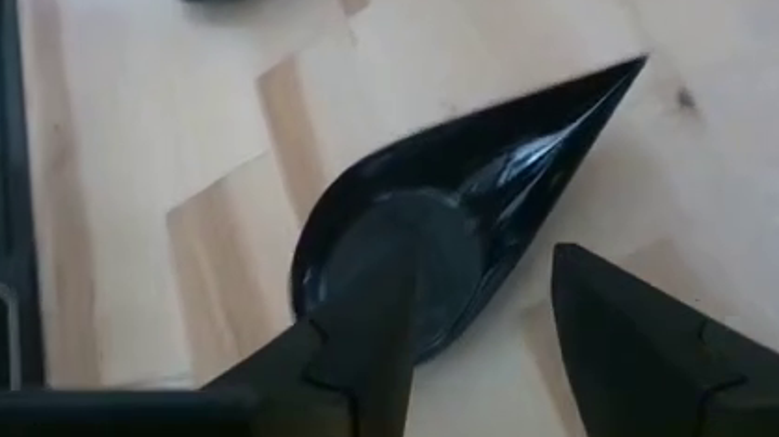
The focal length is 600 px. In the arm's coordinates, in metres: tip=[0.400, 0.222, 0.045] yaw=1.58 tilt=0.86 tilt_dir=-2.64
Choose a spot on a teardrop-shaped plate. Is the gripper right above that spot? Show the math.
Teardrop-shaped plate: pixel (447, 198)
Where the gripper would land: (545, 292)
Gap right in the picture ≈ -0.015 m
Gap up in the picture ≈ 0.019 m
Picture right, in the arm's axes = (cos(yaw), sin(yaw)) = (cos(1.58), sin(1.58)) = (-0.009, 1.000)
Picture up, in the arm's axes = (-sin(yaw), cos(yaw)) = (-1.000, -0.009)
Move = gap right × picture right + gap up × picture up = -0.015 × (-0.009, 1.000) + 0.019 × (-1.000, -0.009) = (-0.019, -0.015) m
Goal = tip + move = (0.400, 0.222) + (-0.019, -0.015) = (0.381, 0.207) m
Distance to move = √((-0.019)² + (-0.015)²) = 0.024 m
Lined up (within 0.02 m)? 0.024 ≥ 0.02, so no
